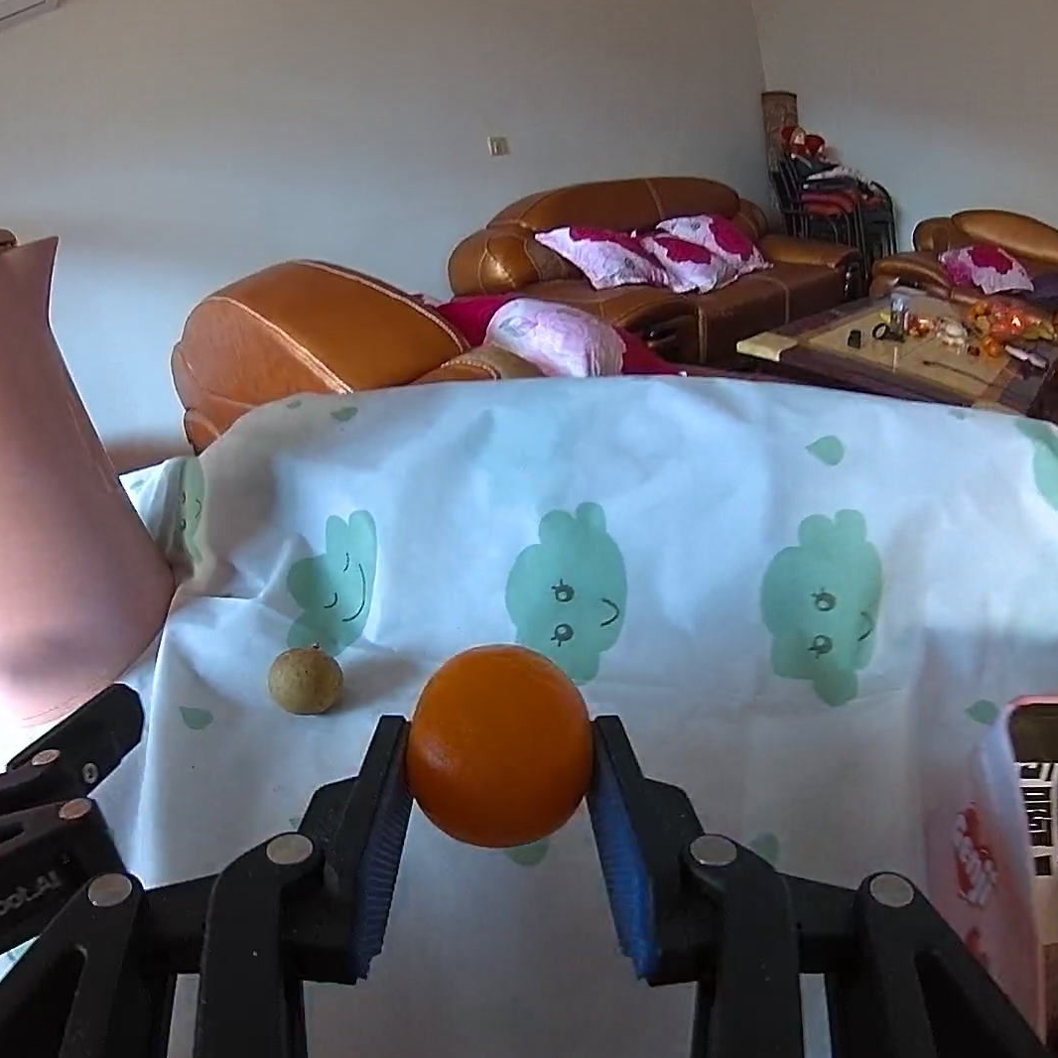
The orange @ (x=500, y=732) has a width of 3.3 cm.
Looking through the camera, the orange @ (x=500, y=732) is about 10.3 cm away.
